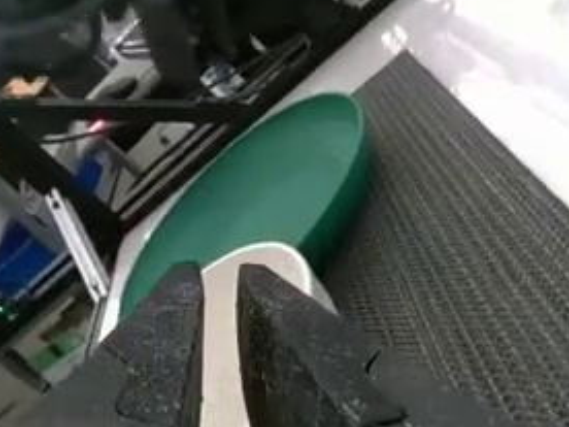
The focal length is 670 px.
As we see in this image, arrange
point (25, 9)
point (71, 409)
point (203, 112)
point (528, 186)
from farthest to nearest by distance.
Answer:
point (203, 112)
point (528, 186)
point (25, 9)
point (71, 409)

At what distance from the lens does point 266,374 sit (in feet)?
0.306

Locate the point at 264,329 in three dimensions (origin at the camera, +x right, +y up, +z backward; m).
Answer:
(-0.003, -0.015, -0.091)

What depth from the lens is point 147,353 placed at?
7.3 centimetres

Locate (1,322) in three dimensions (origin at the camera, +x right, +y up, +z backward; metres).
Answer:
(-0.424, -0.166, -0.947)

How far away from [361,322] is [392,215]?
0.085m

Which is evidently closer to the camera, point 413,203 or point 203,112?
point 413,203

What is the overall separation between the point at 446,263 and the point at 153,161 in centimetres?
63.7

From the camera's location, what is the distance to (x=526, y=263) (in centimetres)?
34.0

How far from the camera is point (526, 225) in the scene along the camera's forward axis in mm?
359

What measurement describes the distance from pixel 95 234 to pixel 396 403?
2.743ft

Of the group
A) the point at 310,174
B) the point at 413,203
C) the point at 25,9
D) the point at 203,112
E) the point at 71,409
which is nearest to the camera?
the point at 71,409

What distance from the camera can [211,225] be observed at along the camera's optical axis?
640 millimetres

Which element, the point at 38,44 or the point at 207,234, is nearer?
the point at 38,44

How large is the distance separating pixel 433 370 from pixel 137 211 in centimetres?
60.5

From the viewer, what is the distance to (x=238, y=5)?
0.333 metres

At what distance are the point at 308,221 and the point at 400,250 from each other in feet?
0.407

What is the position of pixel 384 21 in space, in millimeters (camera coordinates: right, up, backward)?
(102, 202, -719)

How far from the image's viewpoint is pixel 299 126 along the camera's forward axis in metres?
0.607

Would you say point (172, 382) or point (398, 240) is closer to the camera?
point (172, 382)

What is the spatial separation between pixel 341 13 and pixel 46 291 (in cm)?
55.5

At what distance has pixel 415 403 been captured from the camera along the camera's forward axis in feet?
0.223

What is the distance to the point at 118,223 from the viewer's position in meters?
0.875
